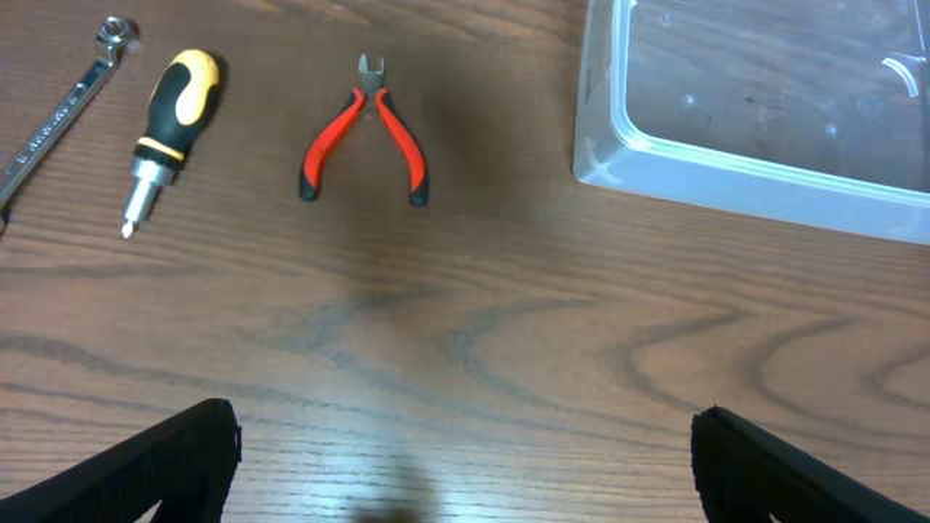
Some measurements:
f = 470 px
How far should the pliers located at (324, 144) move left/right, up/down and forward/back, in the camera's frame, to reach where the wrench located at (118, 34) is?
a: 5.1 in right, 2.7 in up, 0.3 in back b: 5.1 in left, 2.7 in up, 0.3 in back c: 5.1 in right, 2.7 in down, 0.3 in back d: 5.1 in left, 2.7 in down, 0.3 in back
b: 5.1 in left, 2.7 in up, 0.3 in back
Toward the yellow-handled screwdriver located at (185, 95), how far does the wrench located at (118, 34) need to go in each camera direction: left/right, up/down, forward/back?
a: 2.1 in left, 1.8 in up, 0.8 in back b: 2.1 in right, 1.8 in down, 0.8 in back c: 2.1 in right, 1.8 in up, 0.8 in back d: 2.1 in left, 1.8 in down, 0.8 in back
b: 2.1 in right, 1.8 in down, 0.8 in back
